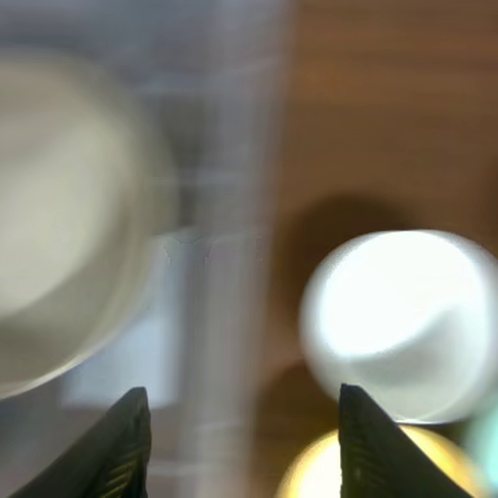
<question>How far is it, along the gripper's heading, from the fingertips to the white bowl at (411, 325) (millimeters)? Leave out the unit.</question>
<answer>201</answer>
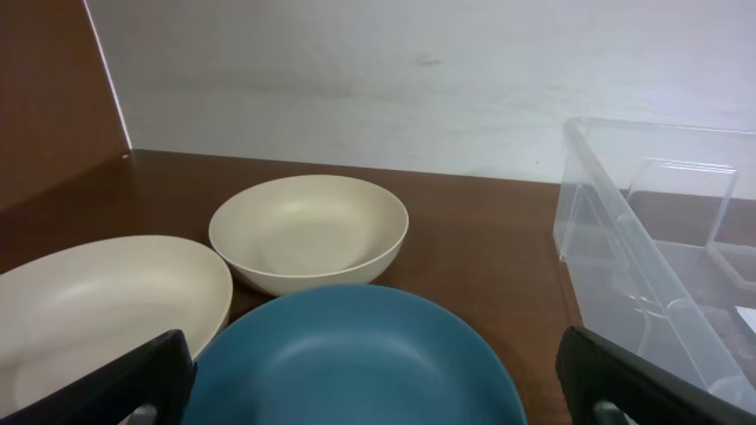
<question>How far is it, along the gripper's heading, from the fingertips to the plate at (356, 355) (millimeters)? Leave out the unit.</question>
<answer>144</answer>
